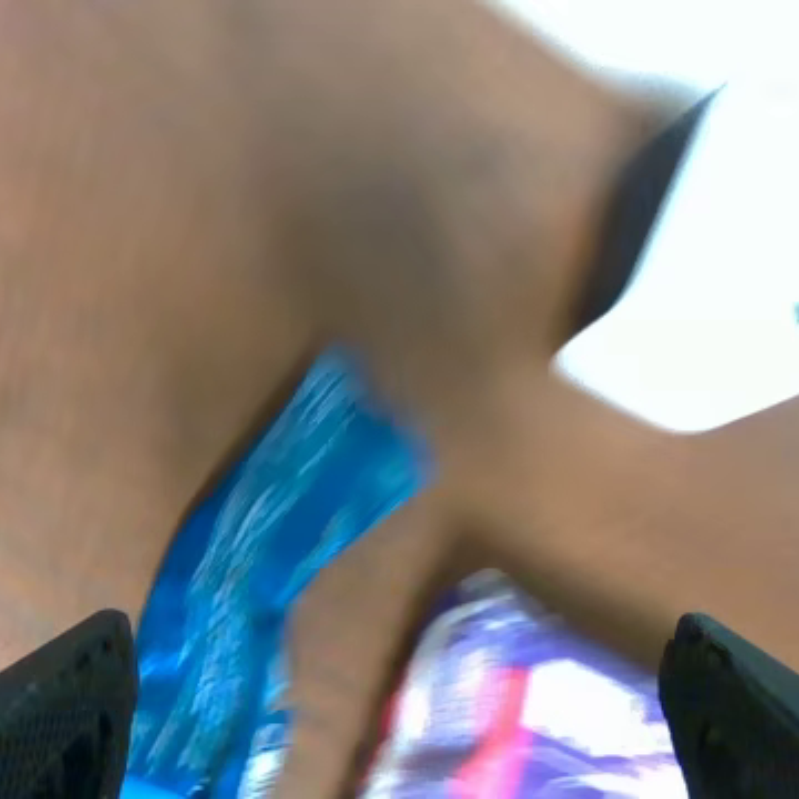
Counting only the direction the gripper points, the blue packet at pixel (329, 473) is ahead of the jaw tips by 167 millimetres.
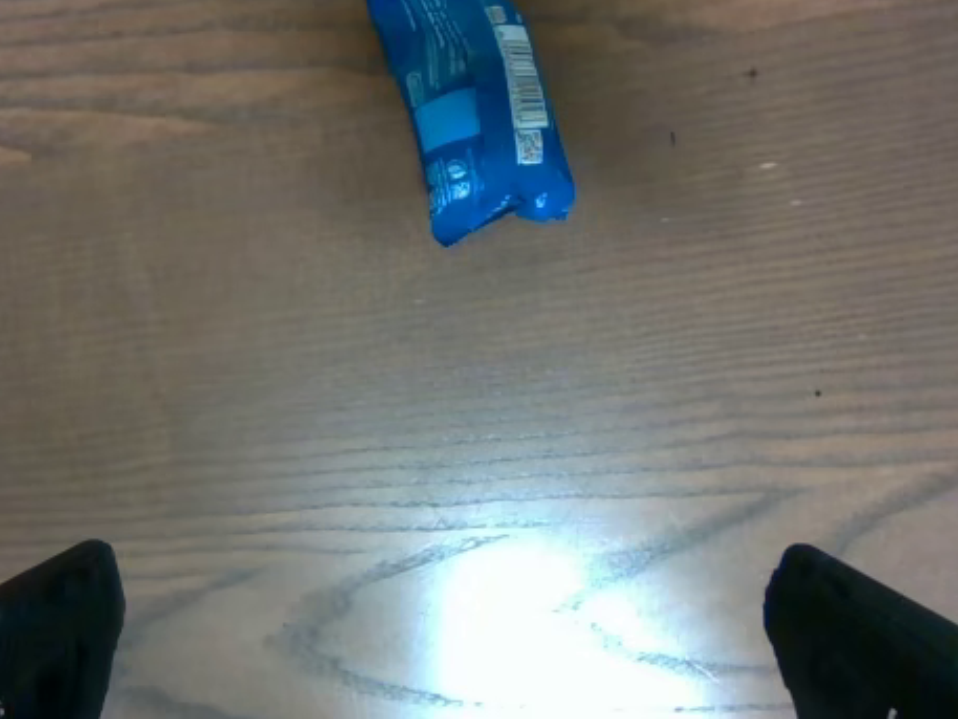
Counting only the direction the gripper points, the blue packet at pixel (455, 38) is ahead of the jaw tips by 184 millimetres.
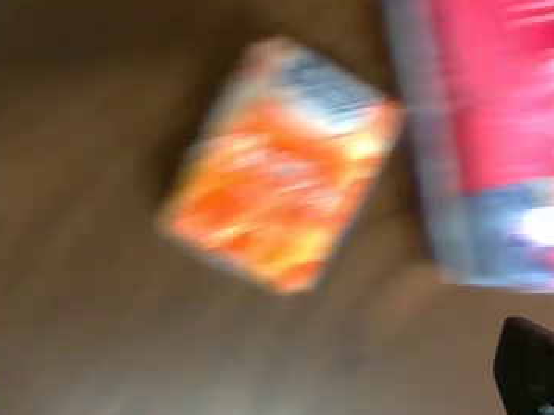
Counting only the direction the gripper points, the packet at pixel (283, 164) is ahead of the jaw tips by 85 millimetres.
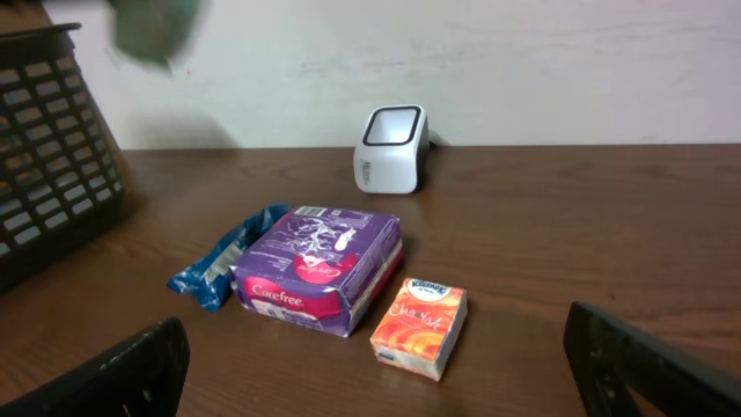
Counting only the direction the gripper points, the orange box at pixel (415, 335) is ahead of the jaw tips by 137 millimetres.
